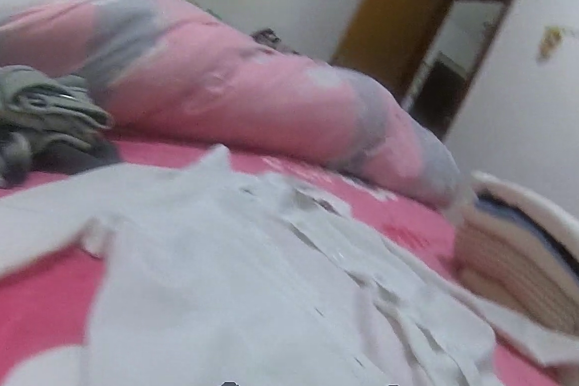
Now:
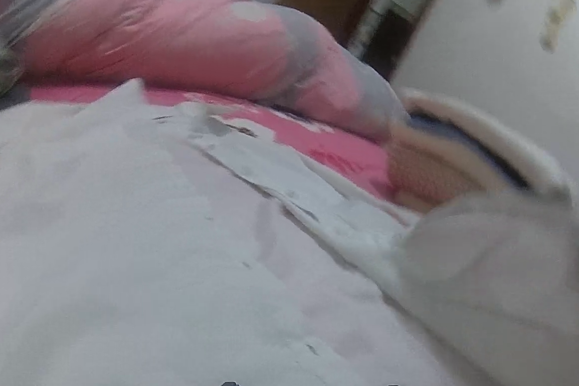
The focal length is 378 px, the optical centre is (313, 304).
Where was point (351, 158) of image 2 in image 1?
[418, 230]
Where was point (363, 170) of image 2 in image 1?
[430, 245]
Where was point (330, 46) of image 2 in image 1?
[396, 113]
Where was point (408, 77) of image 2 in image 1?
[460, 137]
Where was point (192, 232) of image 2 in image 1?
[309, 324]
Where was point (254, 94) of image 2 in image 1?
[326, 161]
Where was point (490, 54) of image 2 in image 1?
[540, 115]
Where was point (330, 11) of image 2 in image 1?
[385, 66]
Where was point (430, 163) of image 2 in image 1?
[495, 244]
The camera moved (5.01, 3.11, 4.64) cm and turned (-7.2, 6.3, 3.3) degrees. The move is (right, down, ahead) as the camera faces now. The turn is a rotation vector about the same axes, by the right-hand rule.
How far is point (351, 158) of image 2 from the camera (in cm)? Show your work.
Same point in image 1: (418, 230)
Lens distortion: too large to triangulate
Depth by eye ≈ 73.0 cm
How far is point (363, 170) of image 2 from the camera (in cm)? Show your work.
Same point in image 1: (430, 245)
Lens distortion: too large to triangulate
Depth by eye ≈ 68.5 cm
